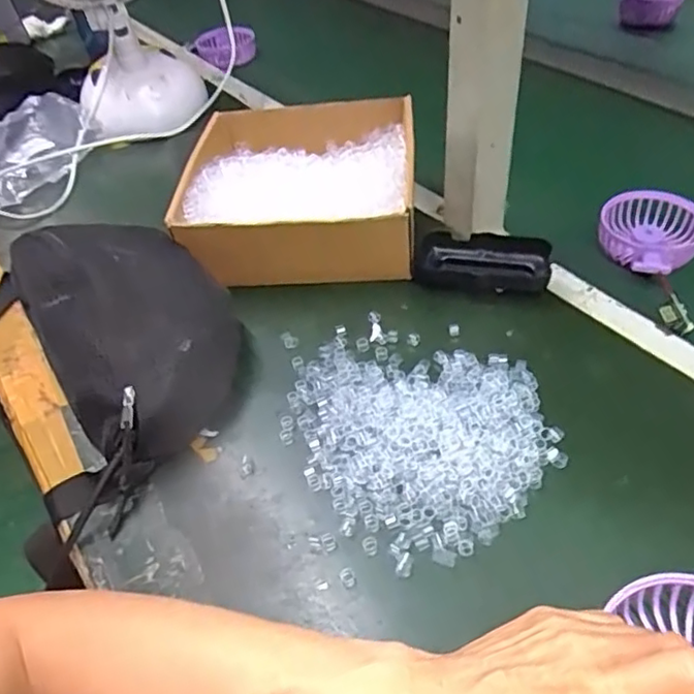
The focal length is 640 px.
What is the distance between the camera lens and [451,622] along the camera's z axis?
0.351 metres

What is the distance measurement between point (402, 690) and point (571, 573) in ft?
0.423

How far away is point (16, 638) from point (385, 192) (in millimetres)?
407

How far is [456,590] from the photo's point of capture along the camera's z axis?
0.364 m

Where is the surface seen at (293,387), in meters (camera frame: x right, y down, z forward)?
(-0.040, 0.031, 0.475)

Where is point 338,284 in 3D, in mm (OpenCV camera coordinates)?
(-8, -55, 558)

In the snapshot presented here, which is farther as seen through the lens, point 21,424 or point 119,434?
point 21,424

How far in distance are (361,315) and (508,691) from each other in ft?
1.020

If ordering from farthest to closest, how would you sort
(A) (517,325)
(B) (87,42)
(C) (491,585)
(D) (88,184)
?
1. (B) (87,42)
2. (D) (88,184)
3. (A) (517,325)
4. (C) (491,585)

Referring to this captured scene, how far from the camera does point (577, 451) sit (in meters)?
0.414

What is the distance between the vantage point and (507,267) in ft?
1.731

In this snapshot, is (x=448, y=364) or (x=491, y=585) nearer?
(x=491, y=585)

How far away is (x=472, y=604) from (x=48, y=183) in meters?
0.650

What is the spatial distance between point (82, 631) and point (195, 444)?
0.514 feet

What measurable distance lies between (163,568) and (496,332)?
29.3 cm

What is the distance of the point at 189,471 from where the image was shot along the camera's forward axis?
1.452 ft

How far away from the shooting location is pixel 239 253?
537mm

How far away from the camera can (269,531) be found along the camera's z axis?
1.314 ft

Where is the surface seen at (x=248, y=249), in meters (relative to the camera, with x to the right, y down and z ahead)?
(-0.082, -0.081, 0.533)

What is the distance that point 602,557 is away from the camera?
0.368m

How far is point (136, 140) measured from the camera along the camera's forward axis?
30.44 inches

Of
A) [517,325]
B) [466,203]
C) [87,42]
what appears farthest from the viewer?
[87,42]
